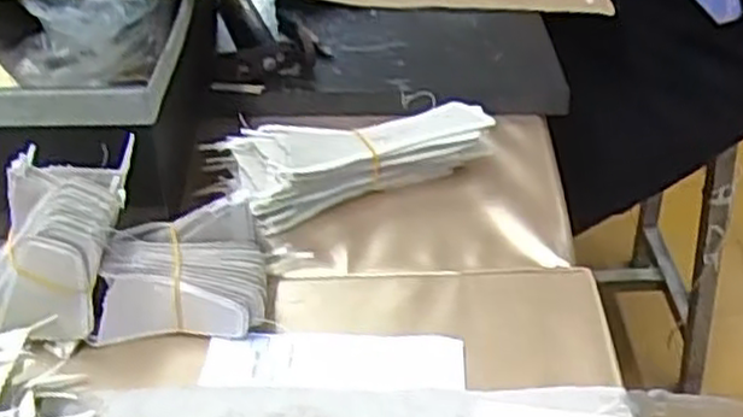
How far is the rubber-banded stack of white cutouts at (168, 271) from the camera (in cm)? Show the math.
Opposite edges: (99, 271), (267, 271)
Physical span ≈ 10.1 cm
Apparent span = 267 − 99 = 168 px
Focal length ≈ 880 px
Distance = focal length × physical span / apparent span = 880 × 10.1 / 168 = 52.9 cm
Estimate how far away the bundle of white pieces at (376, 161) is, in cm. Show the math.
Opposite edges: (242, 189), (478, 106)
Physical span ≈ 18.5 cm
Apparent span = √((478 − 242)² + (189 − 106)²) = 250 px
Distance = focal length × physical span / apparent span = 880 × 18.5 / 250 = 65.1 cm
